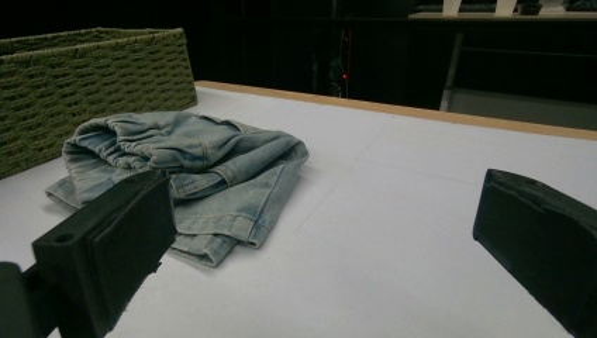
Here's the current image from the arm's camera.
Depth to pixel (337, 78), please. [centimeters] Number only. 200.9
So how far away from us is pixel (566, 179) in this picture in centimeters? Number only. 28.9
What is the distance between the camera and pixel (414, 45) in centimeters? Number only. 155.9
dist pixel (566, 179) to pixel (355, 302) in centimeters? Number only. 25.4
